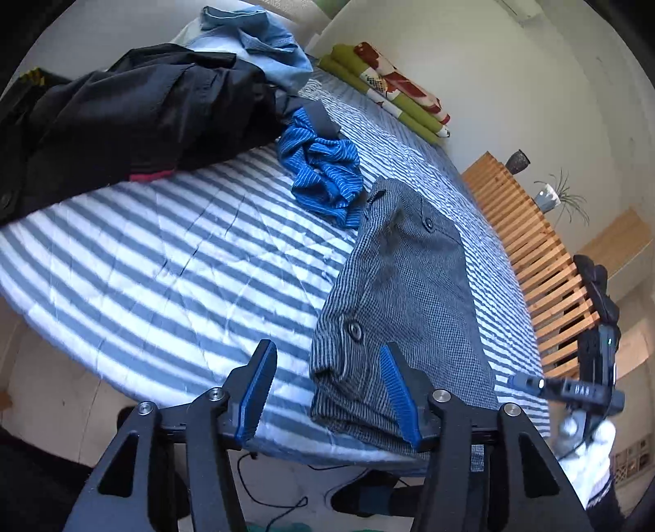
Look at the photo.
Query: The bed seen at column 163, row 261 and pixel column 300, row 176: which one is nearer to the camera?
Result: The bed seen at column 163, row 261
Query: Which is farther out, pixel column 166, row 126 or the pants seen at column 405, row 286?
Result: The pants seen at column 405, row 286
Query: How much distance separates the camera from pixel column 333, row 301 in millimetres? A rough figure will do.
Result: 204 millimetres
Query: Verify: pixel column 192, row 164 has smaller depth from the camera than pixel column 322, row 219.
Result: Yes
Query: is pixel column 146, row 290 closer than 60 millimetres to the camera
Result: No
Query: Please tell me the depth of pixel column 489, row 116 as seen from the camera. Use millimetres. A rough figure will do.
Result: 1380 millimetres
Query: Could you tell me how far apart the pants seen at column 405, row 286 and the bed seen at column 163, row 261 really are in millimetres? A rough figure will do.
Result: 247 millimetres
